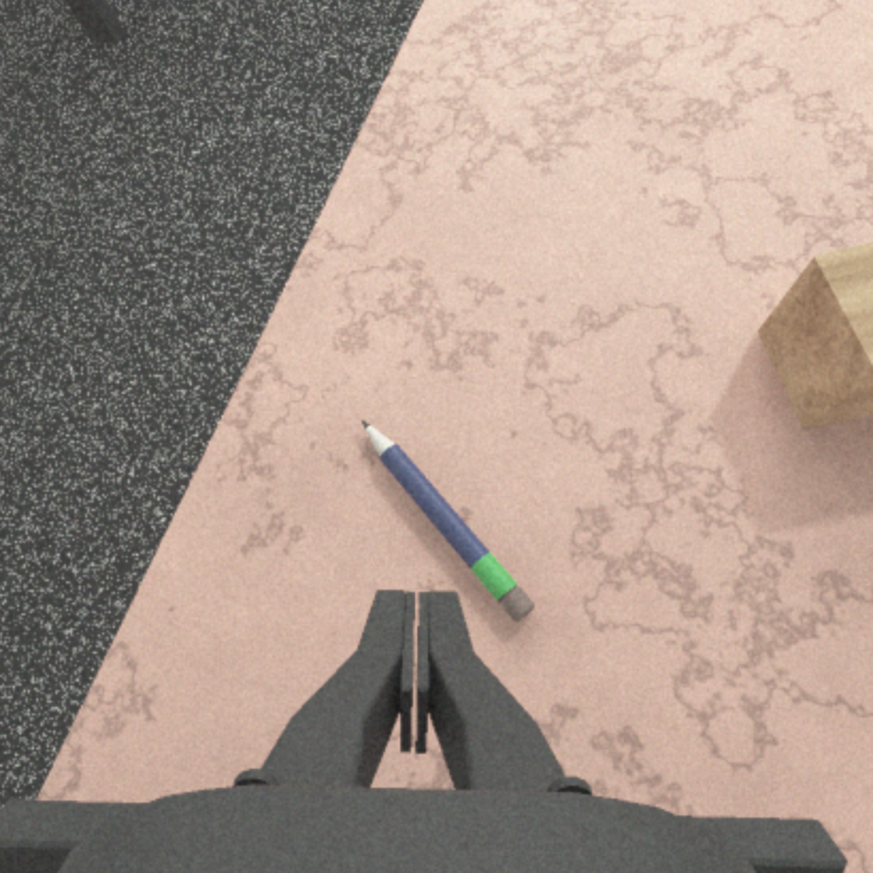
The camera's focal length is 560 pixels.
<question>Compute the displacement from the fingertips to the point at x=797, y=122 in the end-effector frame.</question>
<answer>Right 15.8 centimeters; up 13.2 centimeters; forward 16.7 centimeters.</answer>
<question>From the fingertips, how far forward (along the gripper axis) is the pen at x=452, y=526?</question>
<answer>About 7.0 centimeters.</answer>
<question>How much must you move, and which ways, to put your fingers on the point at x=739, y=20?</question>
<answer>Right 14.6 centimeters; up 18.2 centimeters; forward 20.8 centimeters.</answer>
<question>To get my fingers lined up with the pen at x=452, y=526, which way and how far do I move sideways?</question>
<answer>Right 1.2 centimeters.</answer>
